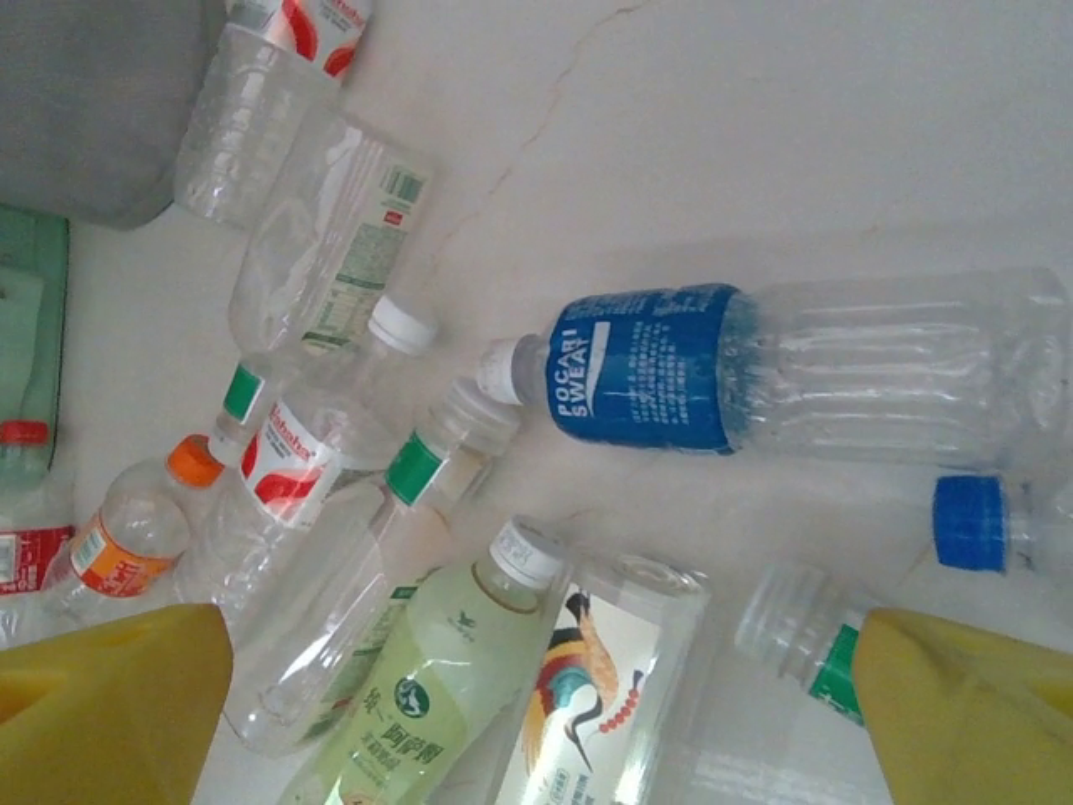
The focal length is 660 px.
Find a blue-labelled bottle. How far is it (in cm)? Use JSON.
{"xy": [917, 369], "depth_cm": 23.1}
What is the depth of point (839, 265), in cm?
26.4
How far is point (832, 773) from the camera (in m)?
0.251
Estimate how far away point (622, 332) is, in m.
0.242
